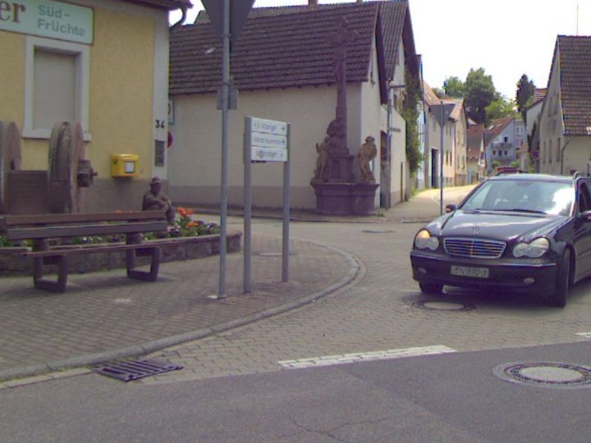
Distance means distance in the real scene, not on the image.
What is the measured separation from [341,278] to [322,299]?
4.74 ft

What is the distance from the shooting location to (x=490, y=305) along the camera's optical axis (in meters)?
8.26

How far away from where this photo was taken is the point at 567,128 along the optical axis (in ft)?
139

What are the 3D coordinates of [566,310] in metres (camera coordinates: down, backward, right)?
(0.87, -8.06, 2.77)

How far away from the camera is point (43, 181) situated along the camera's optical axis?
11.2m

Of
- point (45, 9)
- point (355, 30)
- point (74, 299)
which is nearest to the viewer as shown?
point (74, 299)

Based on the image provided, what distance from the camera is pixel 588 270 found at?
11078mm

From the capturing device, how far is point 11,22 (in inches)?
599

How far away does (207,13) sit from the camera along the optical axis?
27.7ft

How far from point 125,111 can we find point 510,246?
10647 millimetres

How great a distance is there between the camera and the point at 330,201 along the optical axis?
24.4 meters

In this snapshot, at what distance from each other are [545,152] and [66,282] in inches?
1693

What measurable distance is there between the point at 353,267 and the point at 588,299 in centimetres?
317

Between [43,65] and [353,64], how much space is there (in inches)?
448

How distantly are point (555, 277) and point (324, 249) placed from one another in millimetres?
4930

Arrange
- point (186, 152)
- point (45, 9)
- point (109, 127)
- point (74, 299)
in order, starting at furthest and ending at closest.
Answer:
point (186, 152) → point (109, 127) → point (45, 9) → point (74, 299)

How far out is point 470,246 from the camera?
333 inches

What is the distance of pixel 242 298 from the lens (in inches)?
323

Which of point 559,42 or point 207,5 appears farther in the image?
point 559,42

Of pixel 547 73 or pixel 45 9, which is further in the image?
pixel 547 73

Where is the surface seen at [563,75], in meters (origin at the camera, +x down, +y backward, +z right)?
(-8.04, -45.04, 15.54)

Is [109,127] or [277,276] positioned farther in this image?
[109,127]

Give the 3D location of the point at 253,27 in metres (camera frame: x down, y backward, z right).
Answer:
(-6.82, -29.39, -1.49)
